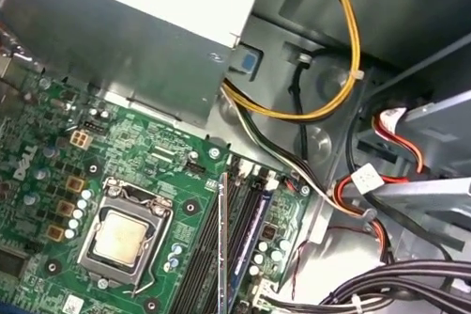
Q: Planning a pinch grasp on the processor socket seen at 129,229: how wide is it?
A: I'd say 5.0 centimetres.
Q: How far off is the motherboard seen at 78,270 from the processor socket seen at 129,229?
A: About 4.7 centimetres, straight-line.
